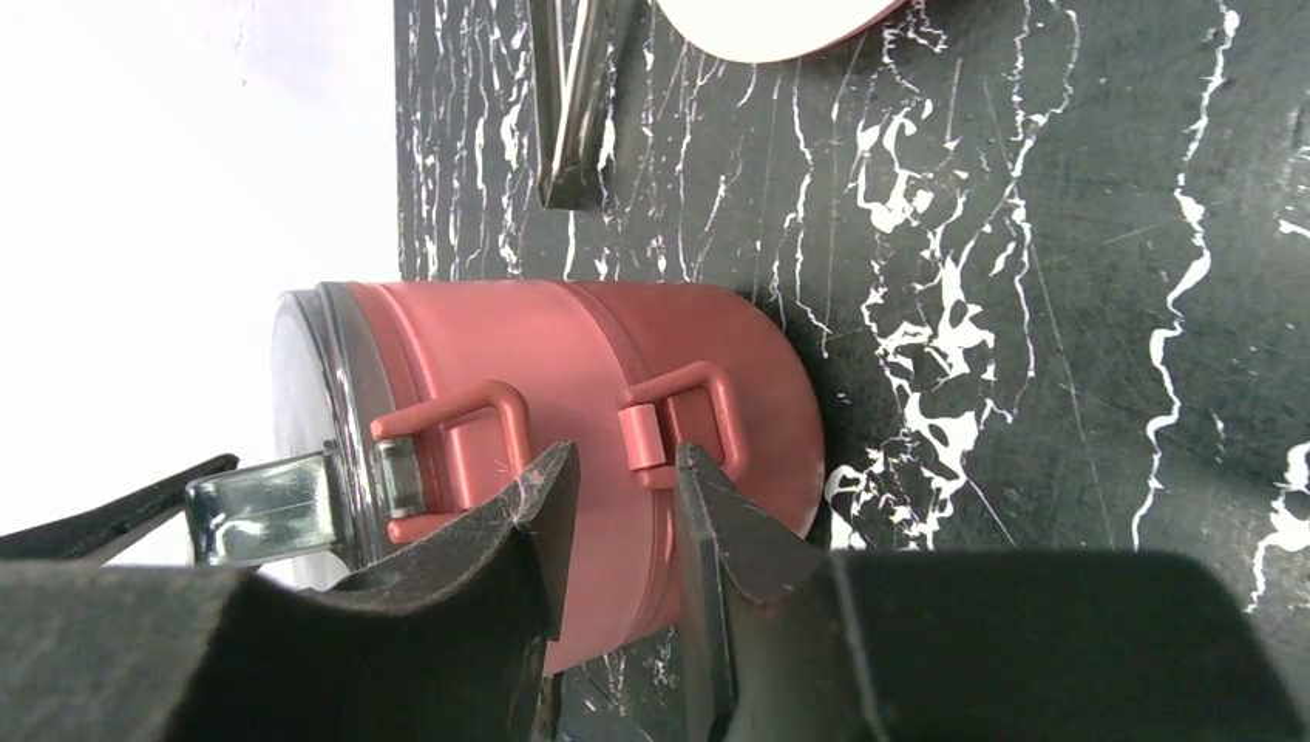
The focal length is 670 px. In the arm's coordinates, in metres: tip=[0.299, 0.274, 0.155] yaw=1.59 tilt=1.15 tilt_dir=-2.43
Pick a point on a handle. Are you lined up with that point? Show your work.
Handle: at (702, 374)
Going straight down, the gripper lands at: (956, 405)
Gap right in the picture: about -0.037 m
Gap up in the picture: about 0.013 m
Picture right, in the arm's axes = (cos(yaw), sin(yaw)) = (cos(1.59), sin(1.59)) = (-0.019, 1.000)
Picture up, in the arm's axes = (-sin(yaw), cos(yaw)) = (-1.000, -0.019)
Move = gap right * picture right + gap up * picture up = -0.037 * (-0.019, 1.000) + 0.013 * (-1.000, -0.019) = (-0.012, -0.037) m
New position = tip + move = (0.299, 0.274) + (-0.012, -0.037) = (0.287, 0.237) m
Length of the move = sqrt((-0.012)^2 + (-0.037)^2) = 0.039 m
Lined up (within 0.02 m)? 0.039 >= 0.02, so no
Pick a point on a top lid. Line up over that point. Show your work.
Top lid: at (311, 503)
Going straight down, the gripper lands at: (956, 405)
Gap right in the picture: about -0.059 m
Gap up in the picture: about -0.015 m
Picture right, in the arm's axes = (cos(yaw), sin(yaw)) = (cos(1.59), sin(1.59)) = (-0.019, 1.000)
Picture up, in the arm's axes = (-sin(yaw), cos(yaw)) = (-1.000, -0.019)
Move = gap right * picture right + gap up * picture up = -0.059 * (-0.019, 1.000) + (-0.015) * (-1.000, -0.019) = (0.016, -0.059) m
New position = tip + move = (0.299, 0.274) + (0.016, -0.059) = (0.315, 0.215) m
Length of the move = sqrt(0.016^2 + (-0.059)^2) = 0.061 m
Lined up to begin with (within 0.02 m)? 0.061 >= 0.02, so no
